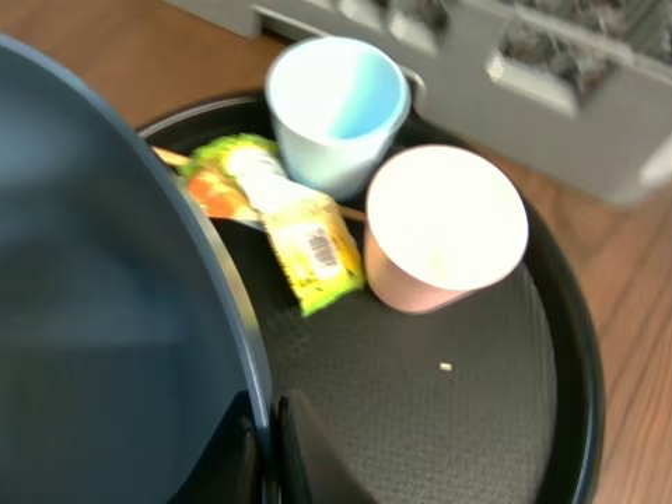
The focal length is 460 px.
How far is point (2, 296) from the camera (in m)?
0.147
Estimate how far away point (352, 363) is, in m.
0.279
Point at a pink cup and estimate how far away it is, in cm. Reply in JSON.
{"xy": [445, 238], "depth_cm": 22.0}
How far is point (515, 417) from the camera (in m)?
0.263
